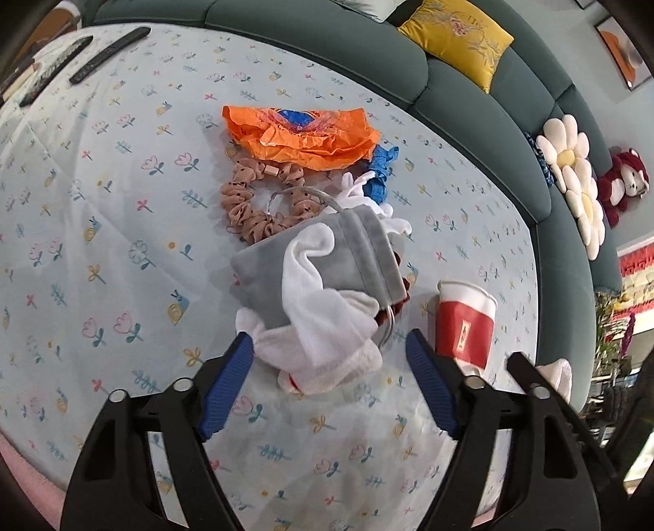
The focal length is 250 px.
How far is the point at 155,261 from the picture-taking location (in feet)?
0.471

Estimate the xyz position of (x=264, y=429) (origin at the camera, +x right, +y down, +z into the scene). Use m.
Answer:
(-0.043, 0.111, 0.140)

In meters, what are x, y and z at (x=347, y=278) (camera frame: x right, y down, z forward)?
(0.012, 0.008, 0.147)

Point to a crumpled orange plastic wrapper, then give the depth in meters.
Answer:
(303, 135), 0.199 meters

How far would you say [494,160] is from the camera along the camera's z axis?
0.622m

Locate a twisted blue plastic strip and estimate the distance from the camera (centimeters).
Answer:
[379, 171], 22.0 centimeters

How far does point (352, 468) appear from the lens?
0.497ft

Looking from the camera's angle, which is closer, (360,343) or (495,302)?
(360,343)

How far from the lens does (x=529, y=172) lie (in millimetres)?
643

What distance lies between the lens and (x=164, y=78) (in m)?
0.178

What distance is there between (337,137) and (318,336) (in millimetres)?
186

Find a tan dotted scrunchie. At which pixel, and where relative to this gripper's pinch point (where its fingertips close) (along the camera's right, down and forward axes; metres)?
(260,200), offset (-0.052, -0.085, 0.056)

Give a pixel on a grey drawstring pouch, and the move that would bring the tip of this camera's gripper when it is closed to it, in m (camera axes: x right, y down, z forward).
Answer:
[347,264], offset (0.012, -0.035, 0.015)

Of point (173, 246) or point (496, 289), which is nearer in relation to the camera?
point (173, 246)

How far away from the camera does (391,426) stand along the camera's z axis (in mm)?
174

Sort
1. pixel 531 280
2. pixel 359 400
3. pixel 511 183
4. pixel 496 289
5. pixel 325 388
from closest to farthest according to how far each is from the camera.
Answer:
pixel 325 388, pixel 359 400, pixel 496 289, pixel 531 280, pixel 511 183

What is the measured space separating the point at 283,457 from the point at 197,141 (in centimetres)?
26.0

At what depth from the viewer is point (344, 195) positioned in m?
0.184

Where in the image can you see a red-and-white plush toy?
[625,184]

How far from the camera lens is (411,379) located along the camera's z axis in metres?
0.193

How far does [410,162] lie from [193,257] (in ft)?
0.831

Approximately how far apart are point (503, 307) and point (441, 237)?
0.465 feet
